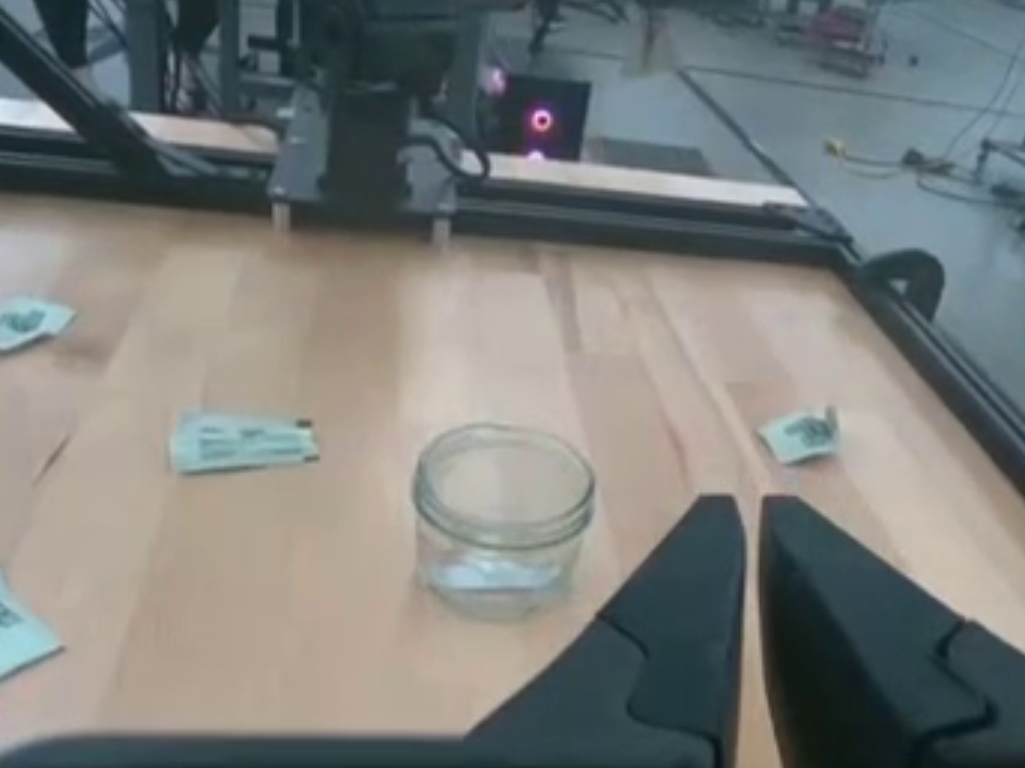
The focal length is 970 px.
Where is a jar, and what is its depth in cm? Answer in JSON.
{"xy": [506, 482], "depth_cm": 39.4}
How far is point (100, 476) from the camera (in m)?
0.409
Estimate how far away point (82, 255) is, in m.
0.570
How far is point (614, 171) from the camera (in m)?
0.870
